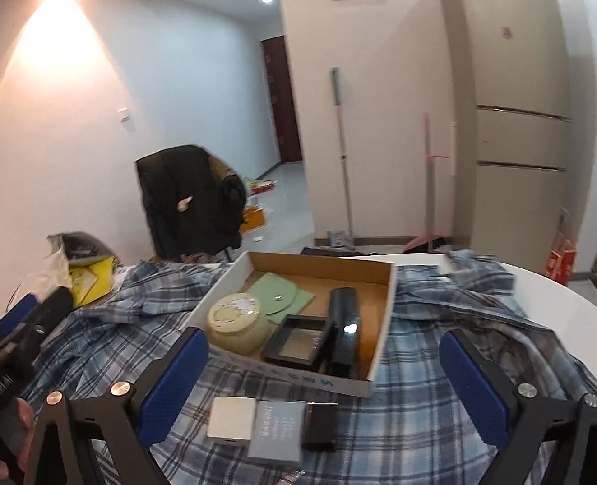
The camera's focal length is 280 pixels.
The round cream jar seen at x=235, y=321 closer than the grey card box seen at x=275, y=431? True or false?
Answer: False.
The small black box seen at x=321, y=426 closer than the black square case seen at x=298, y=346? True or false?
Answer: True.
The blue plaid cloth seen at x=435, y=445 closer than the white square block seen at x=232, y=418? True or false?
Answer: True.
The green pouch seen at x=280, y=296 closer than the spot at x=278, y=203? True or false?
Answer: True.
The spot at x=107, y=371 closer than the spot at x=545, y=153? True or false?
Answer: True.
